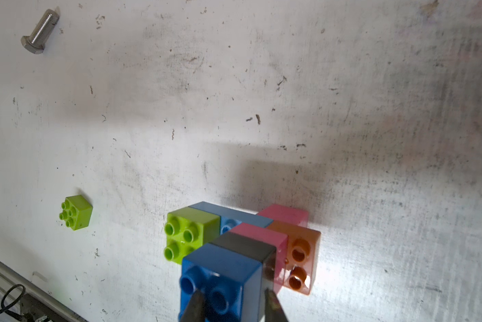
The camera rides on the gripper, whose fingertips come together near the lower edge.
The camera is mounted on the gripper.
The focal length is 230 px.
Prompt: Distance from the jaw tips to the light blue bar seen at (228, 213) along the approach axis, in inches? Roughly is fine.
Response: around 4 inches

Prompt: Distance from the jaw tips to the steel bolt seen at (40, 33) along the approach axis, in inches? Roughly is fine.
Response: around 12 inches

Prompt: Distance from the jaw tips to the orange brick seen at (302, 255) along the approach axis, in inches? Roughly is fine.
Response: around 2 inches

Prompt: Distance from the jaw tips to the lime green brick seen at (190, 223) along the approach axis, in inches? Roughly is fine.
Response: around 3 inches

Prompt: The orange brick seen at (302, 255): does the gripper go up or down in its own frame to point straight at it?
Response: down

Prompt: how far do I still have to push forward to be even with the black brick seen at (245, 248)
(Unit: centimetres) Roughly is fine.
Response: around 3 centimetres

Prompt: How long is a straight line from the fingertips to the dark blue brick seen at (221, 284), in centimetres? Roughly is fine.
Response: around 1 centimetre

